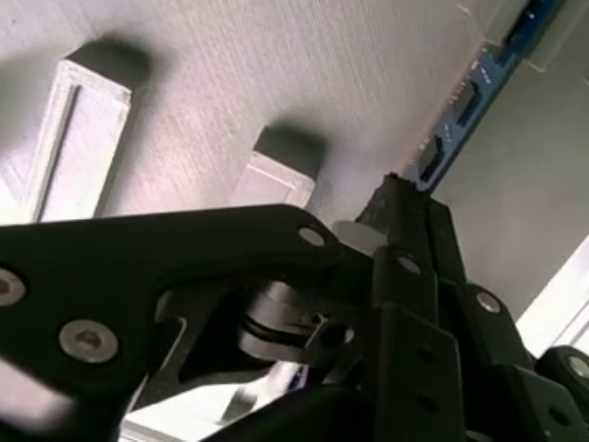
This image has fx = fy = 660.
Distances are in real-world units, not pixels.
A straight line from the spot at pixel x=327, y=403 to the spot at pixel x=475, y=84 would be 9 centimeters long.
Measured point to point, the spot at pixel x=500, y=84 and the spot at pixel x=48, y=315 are 10 centimeters apart.
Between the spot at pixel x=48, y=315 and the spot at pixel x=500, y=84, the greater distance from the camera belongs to the spot at pixel x=500, y=84.
